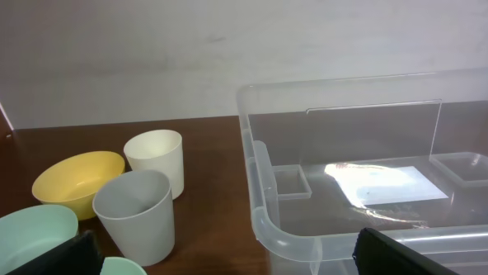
[request] From the camera's perspective, should a hand pushing the cup @ [153, 149] sideways away from the gripper start on its right or left side?
A) left
B) right
[reply] B)
[request] Which side of the cup @ [153, 149] do I put my fingers on to slide it farther from the gripper, left or right, in the camera view?
A) left
B) right
[reply] B)
[request] Suppose the picture is rotated 270 degrees clockwise. Is the yellow bowl @ [68, 185] then in the top or bottom half?
A) top
B) bottom
[reply] B)
[request] If every pixel's y were replaced by height minus y, which side would the yellow bowl @ [68, 185] land on, left or right?
A) right
B) left
[reply] B)
